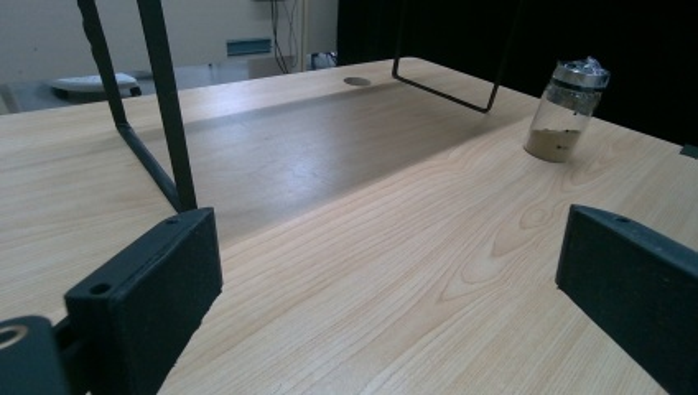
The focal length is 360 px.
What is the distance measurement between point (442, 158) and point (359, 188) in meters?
0.14

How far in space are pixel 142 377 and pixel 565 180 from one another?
50.2 centimetres

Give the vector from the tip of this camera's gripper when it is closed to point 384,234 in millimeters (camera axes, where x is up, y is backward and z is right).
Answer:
(-28, -225, 24)

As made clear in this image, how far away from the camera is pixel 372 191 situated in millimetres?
396

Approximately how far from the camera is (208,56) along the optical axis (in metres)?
1.60

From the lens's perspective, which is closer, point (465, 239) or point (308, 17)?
point (465, 239)

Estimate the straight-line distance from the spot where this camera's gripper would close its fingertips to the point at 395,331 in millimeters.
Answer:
165

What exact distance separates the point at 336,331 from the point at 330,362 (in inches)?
0.93

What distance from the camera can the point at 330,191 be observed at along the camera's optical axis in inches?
15.32

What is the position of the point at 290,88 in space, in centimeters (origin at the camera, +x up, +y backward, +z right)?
(20.0, -65.1, -10.5)

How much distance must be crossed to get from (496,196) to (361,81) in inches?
16.44

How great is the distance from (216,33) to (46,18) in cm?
58.4

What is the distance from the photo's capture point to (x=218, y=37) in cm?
157.9

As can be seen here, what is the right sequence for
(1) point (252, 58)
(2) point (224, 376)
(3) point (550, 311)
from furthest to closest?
(1) point (252, 58)
(3) point (550, 311)
(2) point (224, 376)

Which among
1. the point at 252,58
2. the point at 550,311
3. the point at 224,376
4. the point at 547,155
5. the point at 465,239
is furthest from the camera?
the point at 252,58

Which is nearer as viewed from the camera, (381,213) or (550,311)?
(550,311)

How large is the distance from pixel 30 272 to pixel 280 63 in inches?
68.51

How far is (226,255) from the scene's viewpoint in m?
0.30

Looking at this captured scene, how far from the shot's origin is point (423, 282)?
0.956 ft

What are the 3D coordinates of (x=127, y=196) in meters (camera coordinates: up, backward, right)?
(0.001, -0.350, -0.217)

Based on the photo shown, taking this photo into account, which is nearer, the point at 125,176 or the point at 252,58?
the point at 125,176

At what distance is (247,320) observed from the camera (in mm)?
247

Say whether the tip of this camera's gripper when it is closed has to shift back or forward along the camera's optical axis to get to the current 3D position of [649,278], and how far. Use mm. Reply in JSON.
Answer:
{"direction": "back", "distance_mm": 41}

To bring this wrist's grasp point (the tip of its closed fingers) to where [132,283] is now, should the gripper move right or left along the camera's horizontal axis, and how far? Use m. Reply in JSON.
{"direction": "left", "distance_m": 0.048}

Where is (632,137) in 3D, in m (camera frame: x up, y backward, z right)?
(0.100, -0.591, 0.476)

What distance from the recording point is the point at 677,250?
0.07m

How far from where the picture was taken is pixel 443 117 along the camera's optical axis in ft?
1.95
